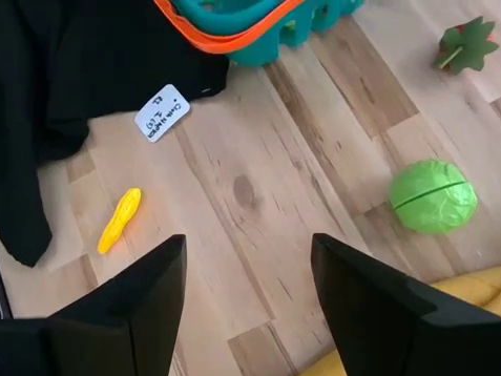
If the image were rotated 90 degrees clockwise, would the green ball seen at (433,196) be below or above the white tag seen at (162,111)?
Below
If the image is revealed gradually from the bottom up, which of the white tag seen at (162,111) or the green ball seen at (433,196) appears first?
The green ball
Hauling the white tag seen at (162,111) over to the green ball seen at (433,196), which side of the white tag seen at (162,111) is the trailing side, right or left?
Left
